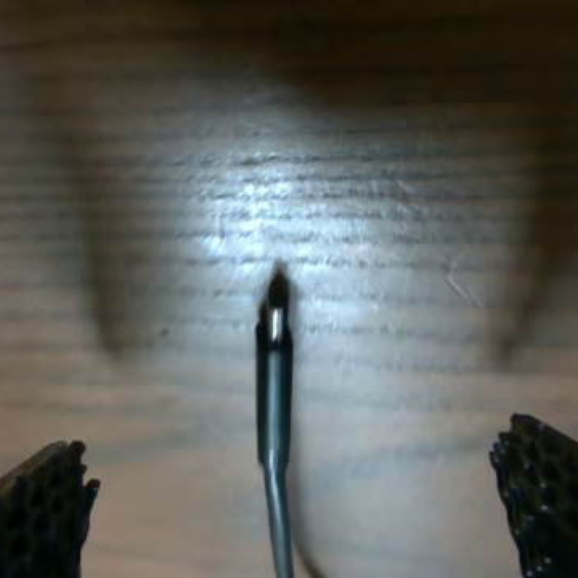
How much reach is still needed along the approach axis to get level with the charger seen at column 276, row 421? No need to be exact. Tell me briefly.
0.02 meters ahead.

